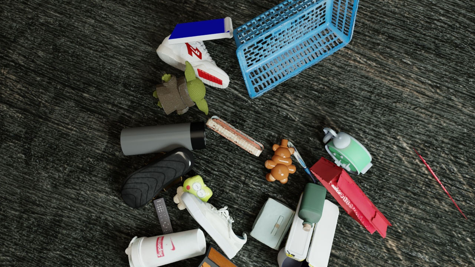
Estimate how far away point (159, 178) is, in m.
0.965
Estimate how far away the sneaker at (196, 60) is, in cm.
103.1
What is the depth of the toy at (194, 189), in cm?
101.4
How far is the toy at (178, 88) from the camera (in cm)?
100.9
